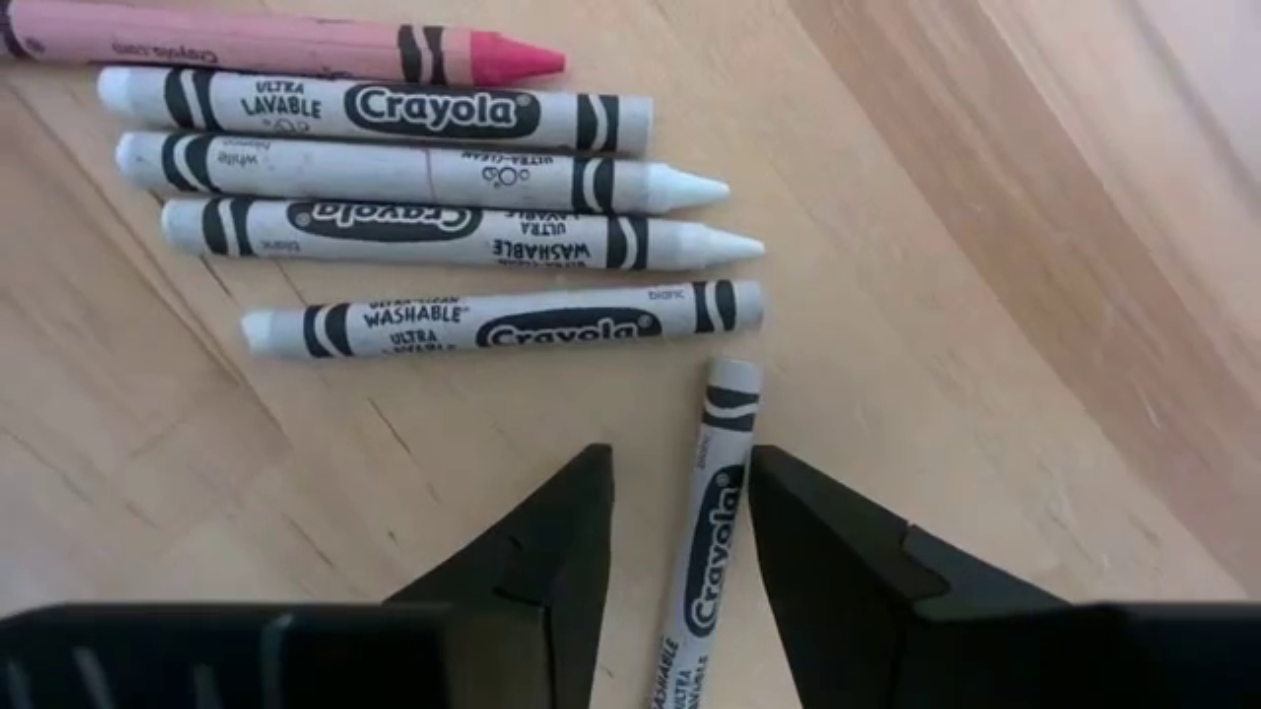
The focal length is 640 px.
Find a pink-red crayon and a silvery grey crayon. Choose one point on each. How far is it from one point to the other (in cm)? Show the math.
Pink-red crayon: at (71, 32), depth: about 9.1 cm
Silvery grey crayon: at (194, 99), depth: about 9.3 cm
Offset across the image: about 1.9 cm
Depth offset = 9.3 - 9.1 = 0.2 cm
Distance = sqrt(offset across the image^2 + depth offset^2) = sqrt(1.9^2 + 0.2^2) = 1.9 cm
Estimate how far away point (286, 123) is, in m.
0.095
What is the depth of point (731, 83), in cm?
10.6
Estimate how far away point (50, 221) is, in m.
0.098
